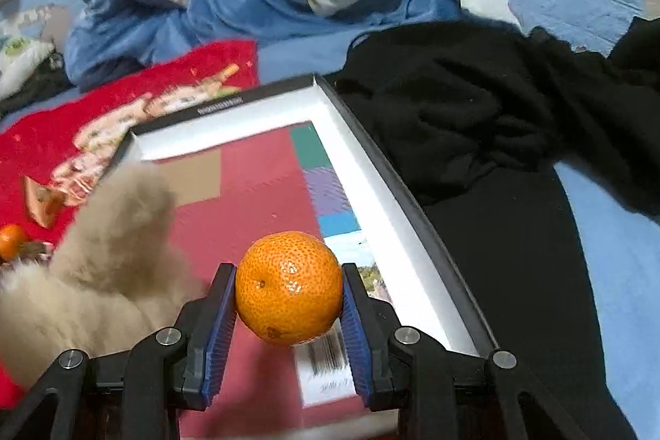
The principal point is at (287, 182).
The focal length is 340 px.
**The camera defines the axes x right, y down, z forward. What's the position of the orange tangerine relative to it in millimetres?**
(1, 30, 97)

